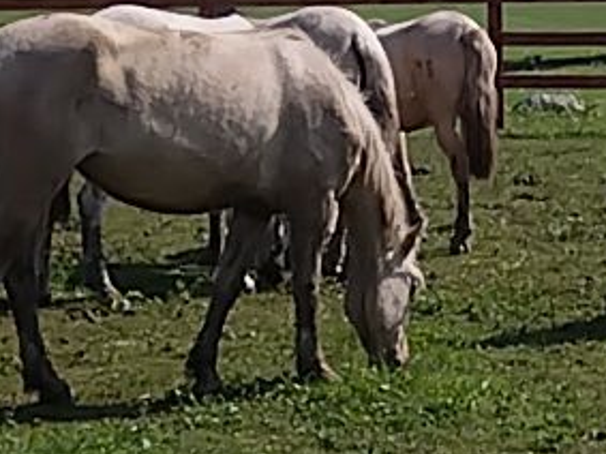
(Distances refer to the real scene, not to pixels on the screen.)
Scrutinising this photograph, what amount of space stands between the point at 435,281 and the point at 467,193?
61.8 inches

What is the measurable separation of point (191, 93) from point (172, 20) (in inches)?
54.6

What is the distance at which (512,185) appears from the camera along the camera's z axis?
1683 cm

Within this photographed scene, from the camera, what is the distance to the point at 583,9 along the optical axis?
57524mm

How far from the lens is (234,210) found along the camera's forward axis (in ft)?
31.6

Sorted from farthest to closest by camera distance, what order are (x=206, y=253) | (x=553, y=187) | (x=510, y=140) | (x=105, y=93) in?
(x=510, y=140) > (x=553, y=187) > (x=206, y=253) > (x=105, y=93)

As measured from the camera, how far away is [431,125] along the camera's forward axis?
14.6m

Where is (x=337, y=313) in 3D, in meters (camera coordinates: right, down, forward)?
(0.17, 0.42, 11.45)

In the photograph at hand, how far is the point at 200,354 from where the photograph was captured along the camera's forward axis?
935 centimetres

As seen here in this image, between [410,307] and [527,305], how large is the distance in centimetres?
88

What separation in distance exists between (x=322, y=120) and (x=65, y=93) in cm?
114

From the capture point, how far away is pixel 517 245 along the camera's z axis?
13907 millimetres

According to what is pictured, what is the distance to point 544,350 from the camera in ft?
33.6

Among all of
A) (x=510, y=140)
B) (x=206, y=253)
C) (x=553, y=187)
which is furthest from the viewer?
(x=510, y=140)

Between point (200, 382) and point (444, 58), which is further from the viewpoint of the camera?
point (444, 58)

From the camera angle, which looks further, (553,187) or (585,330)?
(553,187)

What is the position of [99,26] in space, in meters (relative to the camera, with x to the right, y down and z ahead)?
(-0.76, -0.75, 8.98)

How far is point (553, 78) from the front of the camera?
21.0 meters

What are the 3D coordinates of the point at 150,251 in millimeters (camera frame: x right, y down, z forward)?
(-875, 141, 13950)

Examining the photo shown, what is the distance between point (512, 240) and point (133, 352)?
13.3 ft

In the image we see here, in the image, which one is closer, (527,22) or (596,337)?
(596,337)

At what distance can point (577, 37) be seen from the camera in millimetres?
21073

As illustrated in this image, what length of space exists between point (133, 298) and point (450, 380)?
3.22 meters
